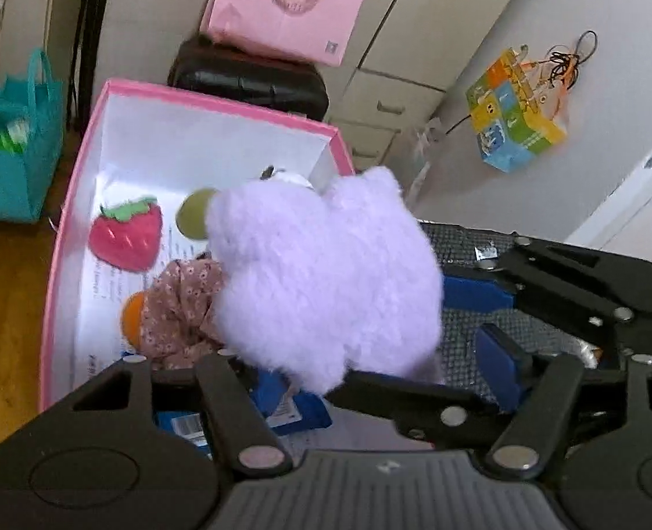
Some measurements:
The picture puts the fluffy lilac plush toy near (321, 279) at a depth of 120 mm.
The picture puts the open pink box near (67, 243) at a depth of 213 mm.
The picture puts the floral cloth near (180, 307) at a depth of 257 mm.
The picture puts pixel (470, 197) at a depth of 1208 mm.
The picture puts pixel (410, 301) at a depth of 144 mm.
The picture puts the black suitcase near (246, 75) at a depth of 840 mm.
